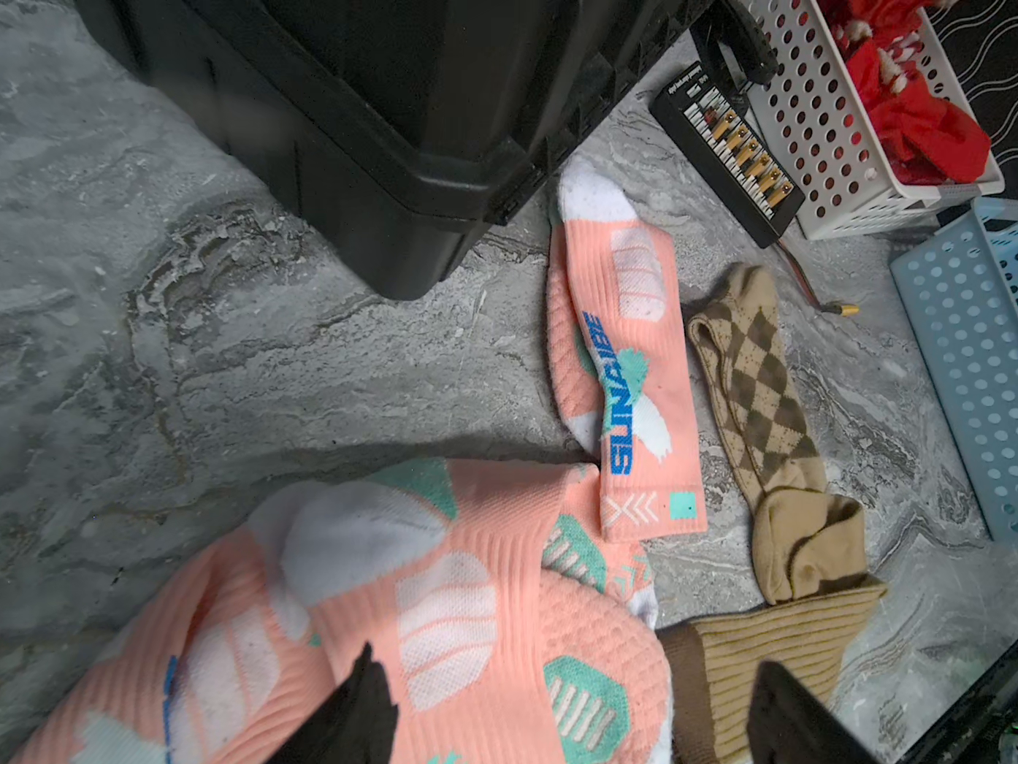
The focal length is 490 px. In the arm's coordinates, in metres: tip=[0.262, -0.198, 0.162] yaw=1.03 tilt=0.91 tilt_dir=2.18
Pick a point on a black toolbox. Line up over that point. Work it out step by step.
Black toolbox: at (402, 117)
Spot straight below the gripper: (435, 643)
Error right in the picture: about -0.042 m
Error up in the picture: about 0.146 m
Picture right, in the arm's axes = (cos(yaw), sin(yaw)) = (cos(1.03), sin(1.03)) = (0.515, 0.857)
Picture up, in the arm's axes = (-sin(yaw), cos(yaw)) = (-0.857, 0.515)
Move = error right * picture right + error up * picture up = -0.042 * (0.515, 0.857) + 0.146 * (-0.857, 0.515) = (-0.147, 0.039) m
Target = tip + move = (0.262, -0.198) + (-0.147, 0.039) = (0.115, -0.159) m
Length of the move = sqrt((-0.147)^2 + 0.039^2) = 0.152 m
Lined up already (within 0.02 m)? 0.152 >= 0.02, so no
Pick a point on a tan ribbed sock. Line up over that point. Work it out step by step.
Tan ribbed sock: at (800, 634)
Spot straight below the gripper: (435, 643)
Error right in the picture: about 0.228 m
Error up in the picture: about -0.005 m
Picture right, in the arm's axes = (cos(yaw), sin(yaw)) = (cos(1.03), sin(1.03)) = (0.515, 0.857)
Picture up, in the arm's axes = (-sin(yaw), cos(yaw)) = (-0.857, 0.515)
Move = error right * picture right + error up * picture up = 0.228 * (0.515, 0.857) + (-0.005) * (-0.857, 0.515) = (0.122, 0.193) m
Target = tip + move = (0.262, -0.198) + (0.122, 0.193) = (0.384, -0.005) m
Length of the move = sqrt(0.122^2 + 0.193^2) = 0.228 m
Lined up already (within 0.02 m)? 0.228 >= 0.02, so no
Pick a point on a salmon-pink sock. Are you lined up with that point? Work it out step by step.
Salmon-pink sock: at (620, 260)
Spot straight below the gripper: (435, 643)
Error right in the picture: about 0.095 m
Error up in the picture: about 0.199 m
Picture right, in the arm's axes = (cos(yaw), sin(yaw)) = (cos(1.03), sin(1.03)) = (0.515, 0.857)
Picture up, in the arm's axes = (-sin(yaw), cos(yaw)) = (-0.857, 0.515)
Move = error right * picture right + error up * picture up = 0.095 * (0.515, 0.857) + 0.199 * (-0.857, 0.515) = (-0.122, 0.184) m
Target = tip + move = (0.262, -0.198) + (-0.122, 0.184) = (0.140, -0.014) m
Length of the move = sqrt((-0.122)^2 + 0.184^2) = 0.221 m
Lined up (within 0.02 m)? 0.221 >= 0.02, so no
